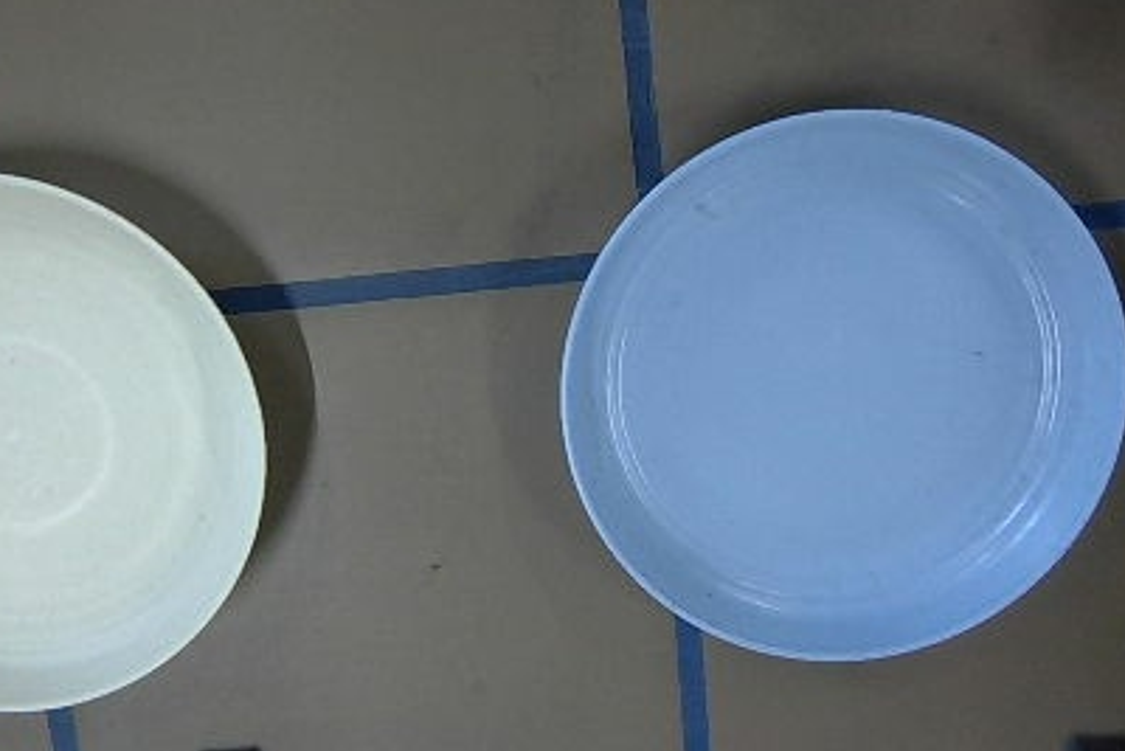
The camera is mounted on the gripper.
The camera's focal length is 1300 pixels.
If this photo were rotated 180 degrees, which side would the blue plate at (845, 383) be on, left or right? left
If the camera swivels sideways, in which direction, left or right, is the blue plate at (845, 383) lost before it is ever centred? left
